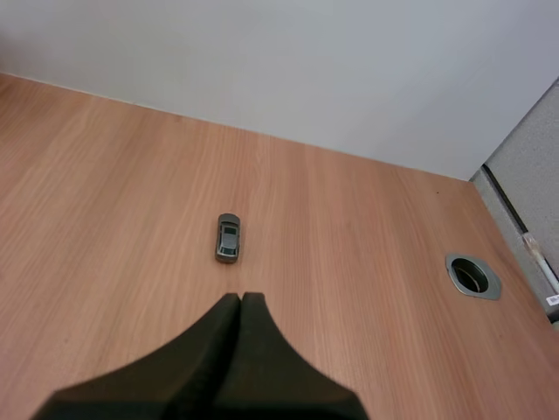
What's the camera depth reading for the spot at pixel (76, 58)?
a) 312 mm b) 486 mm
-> b
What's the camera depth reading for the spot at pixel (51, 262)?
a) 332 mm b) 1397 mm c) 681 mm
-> a
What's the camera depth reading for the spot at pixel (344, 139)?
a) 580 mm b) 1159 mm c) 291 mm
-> a
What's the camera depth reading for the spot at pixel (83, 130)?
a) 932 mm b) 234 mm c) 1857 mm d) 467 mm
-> d
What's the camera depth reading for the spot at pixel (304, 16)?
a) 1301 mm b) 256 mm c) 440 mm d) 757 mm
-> c
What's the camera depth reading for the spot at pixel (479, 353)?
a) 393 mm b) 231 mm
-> a
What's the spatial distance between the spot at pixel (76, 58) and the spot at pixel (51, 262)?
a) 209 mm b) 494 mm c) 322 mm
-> c
